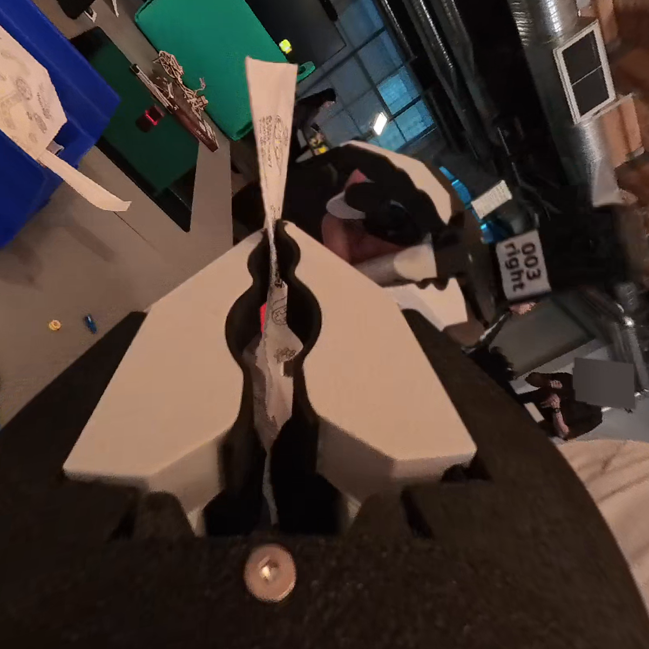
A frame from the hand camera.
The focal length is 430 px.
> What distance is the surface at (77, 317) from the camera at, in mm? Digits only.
345
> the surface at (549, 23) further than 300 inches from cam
Nope
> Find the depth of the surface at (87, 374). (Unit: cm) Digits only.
7.7
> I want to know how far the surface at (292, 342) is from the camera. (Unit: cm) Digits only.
14.6
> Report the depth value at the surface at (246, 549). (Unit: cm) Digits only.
5.5
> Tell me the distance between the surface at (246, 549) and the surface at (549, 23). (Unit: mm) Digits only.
4097
